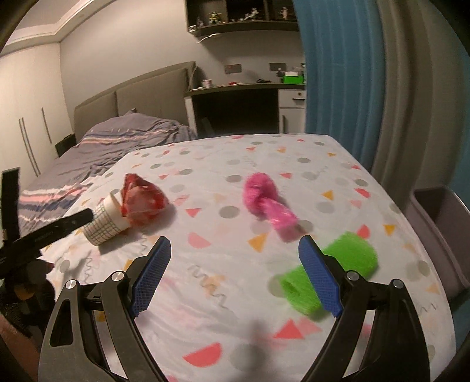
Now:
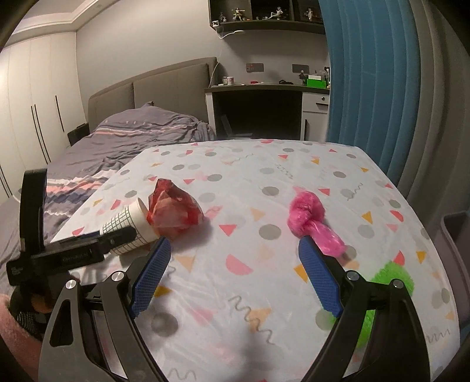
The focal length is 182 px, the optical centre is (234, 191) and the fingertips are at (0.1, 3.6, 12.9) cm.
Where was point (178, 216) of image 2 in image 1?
[147, 203]
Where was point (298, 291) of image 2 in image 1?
[251, 261]
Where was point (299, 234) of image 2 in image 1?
[255, 211]
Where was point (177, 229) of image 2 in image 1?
[148, 215]
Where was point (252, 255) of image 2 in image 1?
[211, 232]
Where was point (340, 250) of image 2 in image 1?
[290, 221]
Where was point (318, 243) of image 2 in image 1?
[269, 216]
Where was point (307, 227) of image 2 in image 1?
[259, 204]
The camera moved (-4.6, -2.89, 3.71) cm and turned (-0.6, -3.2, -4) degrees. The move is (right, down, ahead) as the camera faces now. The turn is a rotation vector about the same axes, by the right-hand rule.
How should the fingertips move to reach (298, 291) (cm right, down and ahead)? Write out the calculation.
Same point in image 1: (251, 261)
Lens distortion: too large to triangulate
Estimated depth ≈ 17.6 cm
Right of the camera ≈ 7.3 cm
Down from the camera ≈ 11.5 cm
Offset = (right, down, depth) − fingertips = (7.3, 11.5, 17.6) − (0.1, 3.6, 12.9) = (7.2, 7.9, 4.7) cm
If I closed now, would that point be between the fingertips? no
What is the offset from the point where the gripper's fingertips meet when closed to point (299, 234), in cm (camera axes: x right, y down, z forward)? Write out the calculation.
Same point in image 1: (255, 211)
Lens distortion: too large to triangulate
Estimated depth ≈ 23.6 cm
Right of the camera ≈ 9.1 cm
Down from the camera ≈ 5.8 cm
Offset = (right, down, depth) − fingertips = (9.1, 5.8, 23.6) − (0.1, 3.6, 12.9) = (9.0, 2.2, 10.7) cm
If I closed now, would that point be between the fingertips? no
